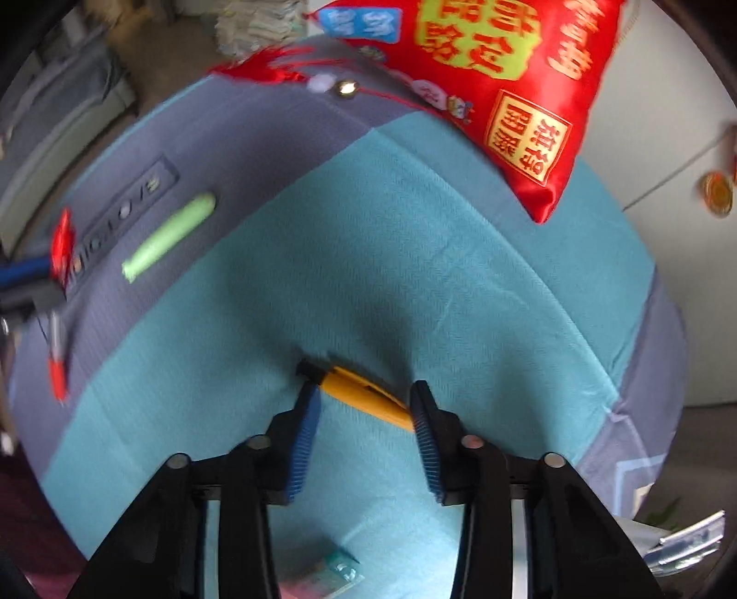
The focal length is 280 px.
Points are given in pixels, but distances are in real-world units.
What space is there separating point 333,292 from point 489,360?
0.087 m

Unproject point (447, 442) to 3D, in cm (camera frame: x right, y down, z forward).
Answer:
(2.4, 3.8, 7.6)

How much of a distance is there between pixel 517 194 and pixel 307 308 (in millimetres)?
153

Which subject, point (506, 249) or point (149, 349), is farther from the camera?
point (506, 249)

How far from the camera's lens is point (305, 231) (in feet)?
0.464

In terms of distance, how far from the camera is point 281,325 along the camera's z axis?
0.131 meters

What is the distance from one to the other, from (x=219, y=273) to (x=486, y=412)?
15.6 centimetres

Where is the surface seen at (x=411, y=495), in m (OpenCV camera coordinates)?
(0.023, 0.091, 0.121)

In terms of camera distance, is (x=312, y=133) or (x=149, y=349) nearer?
(x=149, y=349)

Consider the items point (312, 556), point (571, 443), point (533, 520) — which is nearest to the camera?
point (533, 520)

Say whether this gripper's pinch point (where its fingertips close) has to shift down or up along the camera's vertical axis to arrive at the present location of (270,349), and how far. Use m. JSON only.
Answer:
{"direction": "up", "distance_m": 0.020}

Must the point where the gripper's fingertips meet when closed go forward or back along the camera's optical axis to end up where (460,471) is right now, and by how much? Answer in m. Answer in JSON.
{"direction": "back", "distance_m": 0.065}

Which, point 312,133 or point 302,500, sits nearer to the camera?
point 302,500

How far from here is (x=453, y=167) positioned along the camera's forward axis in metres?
0.159

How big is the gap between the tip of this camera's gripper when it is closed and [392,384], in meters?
0.012

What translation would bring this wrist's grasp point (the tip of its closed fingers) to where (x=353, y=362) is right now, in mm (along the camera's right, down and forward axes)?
(-7, -14, 2)

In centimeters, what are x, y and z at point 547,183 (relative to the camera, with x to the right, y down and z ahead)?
(11.1, -8.0, 13.4)

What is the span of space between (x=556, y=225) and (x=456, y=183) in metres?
0.082

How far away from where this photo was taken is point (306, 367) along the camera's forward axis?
0.415ft

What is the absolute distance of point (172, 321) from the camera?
4.91 inches

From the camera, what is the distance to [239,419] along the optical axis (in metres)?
0.120

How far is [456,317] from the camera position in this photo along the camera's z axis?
140 mm

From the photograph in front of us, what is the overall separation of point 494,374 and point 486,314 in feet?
0.106

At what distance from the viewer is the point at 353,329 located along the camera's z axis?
0.134 m

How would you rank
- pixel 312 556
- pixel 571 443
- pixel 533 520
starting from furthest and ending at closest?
pixel 571 443
pixel 312 556
pixel 533 520

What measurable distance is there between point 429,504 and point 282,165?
20.7 centimetres

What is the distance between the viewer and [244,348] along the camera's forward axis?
0.127m
